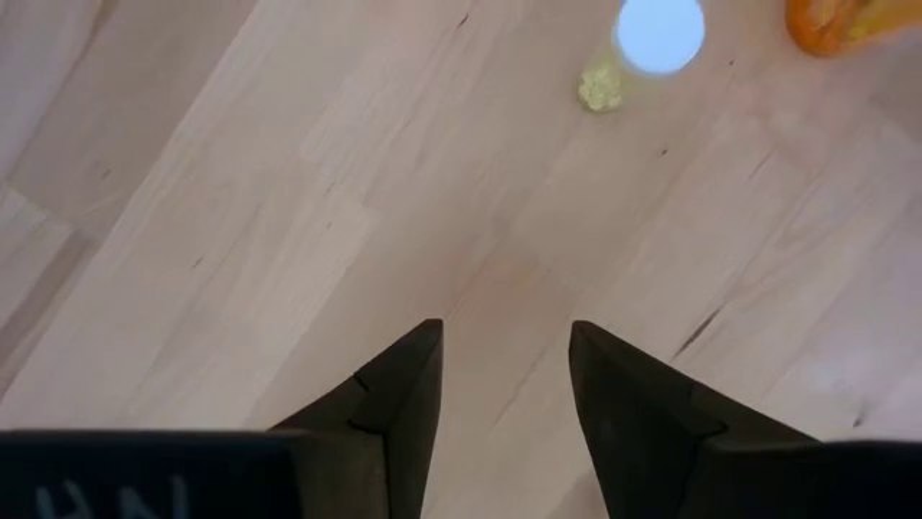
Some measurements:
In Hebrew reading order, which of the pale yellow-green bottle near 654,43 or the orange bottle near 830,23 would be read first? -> the orange bottle
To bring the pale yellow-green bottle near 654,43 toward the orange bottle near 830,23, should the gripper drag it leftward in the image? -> no
